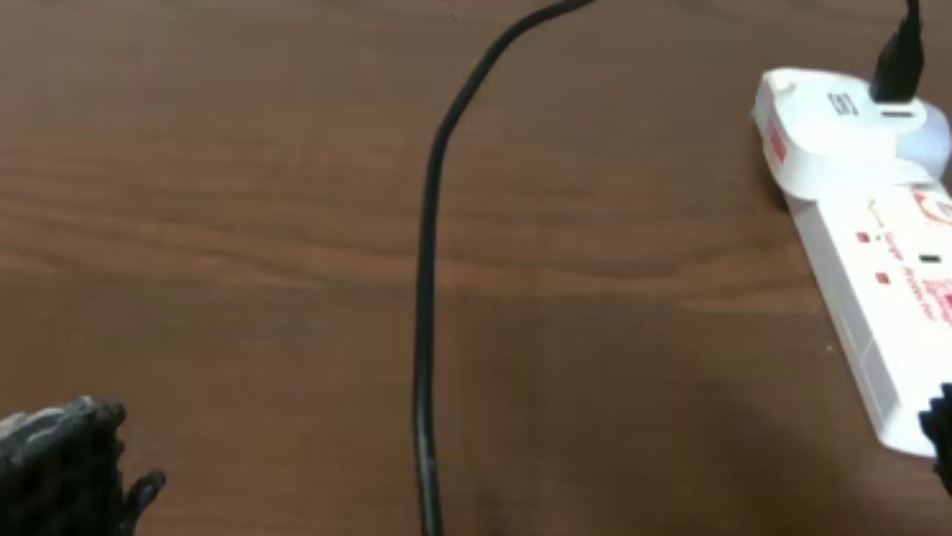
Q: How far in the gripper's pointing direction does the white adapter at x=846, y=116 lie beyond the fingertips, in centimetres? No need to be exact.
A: 24 centimetres forward.
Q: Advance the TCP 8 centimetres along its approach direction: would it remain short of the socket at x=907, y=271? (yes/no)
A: yes
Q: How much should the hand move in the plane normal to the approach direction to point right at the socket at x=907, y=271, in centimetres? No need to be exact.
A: The sideways and vertical offset from the gripper's axis to the socket at x=907, y=271 is 14 centimetres right and 9 centimetres down.
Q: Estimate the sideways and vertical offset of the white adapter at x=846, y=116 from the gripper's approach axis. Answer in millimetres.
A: The sideways and vertical offset from the gripper's axis to the white adapter at x=846, y=116 is 137 millimetres right and 54 millimetres down.
